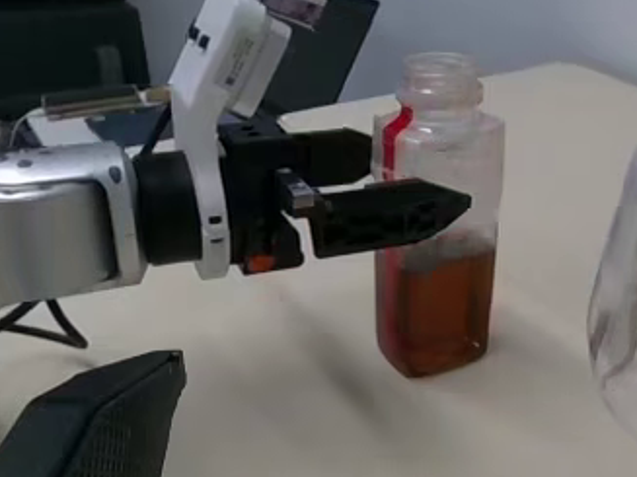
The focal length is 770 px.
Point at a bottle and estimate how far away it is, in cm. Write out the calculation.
Location: (433, 283)
Edges: (428, 375), (443, 52)
Apparent size = √((443 − 428)² + (375 − 52)²) = 323 px
Real size ≈ 15.7 cm
Depth = focal length × real size / apparent size = 770 × 15.7 / 323 = 37.4 cm
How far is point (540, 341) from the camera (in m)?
0.418
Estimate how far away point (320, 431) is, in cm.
35.8
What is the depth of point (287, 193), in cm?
30.2
